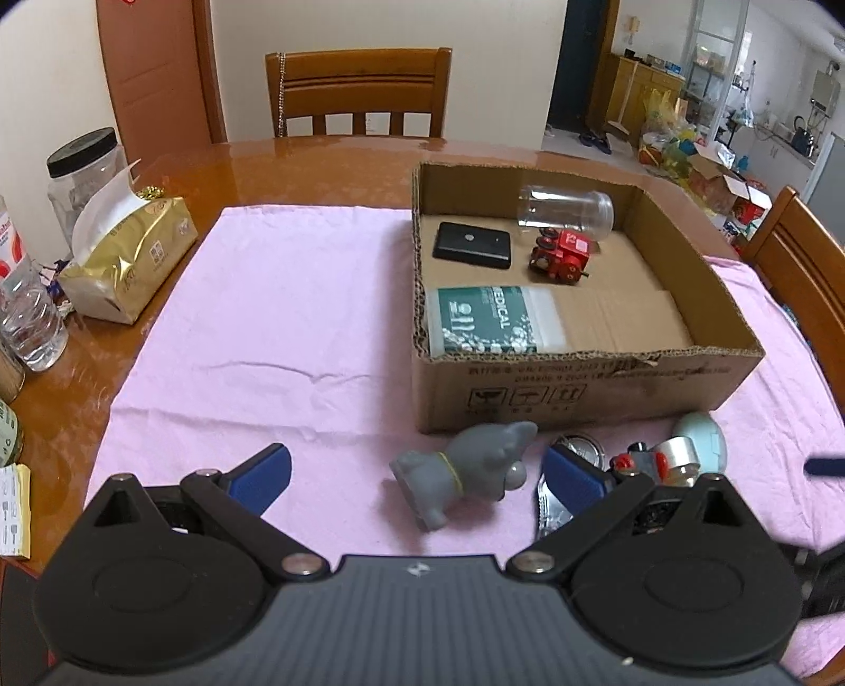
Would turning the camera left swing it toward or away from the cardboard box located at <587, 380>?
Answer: Away from.
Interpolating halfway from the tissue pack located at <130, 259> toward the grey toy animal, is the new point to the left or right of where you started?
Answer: Right.
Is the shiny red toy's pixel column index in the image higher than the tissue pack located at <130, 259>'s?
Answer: Yes.
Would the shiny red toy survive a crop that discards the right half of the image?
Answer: No.
